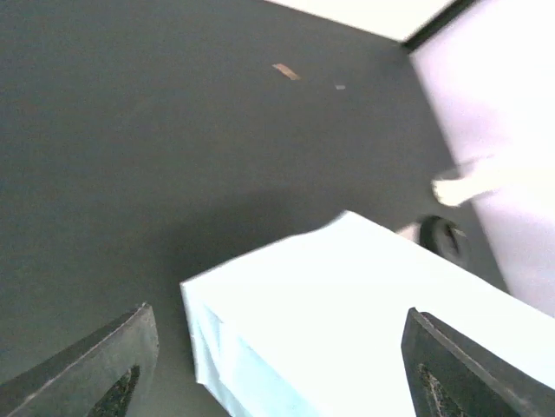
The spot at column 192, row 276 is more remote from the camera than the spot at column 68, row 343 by 0.08 meters.
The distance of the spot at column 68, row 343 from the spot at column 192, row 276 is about 0.12 meters.
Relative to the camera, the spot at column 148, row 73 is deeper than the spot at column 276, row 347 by 0.18 meters.
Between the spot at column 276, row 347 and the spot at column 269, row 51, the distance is 0.46 meters.
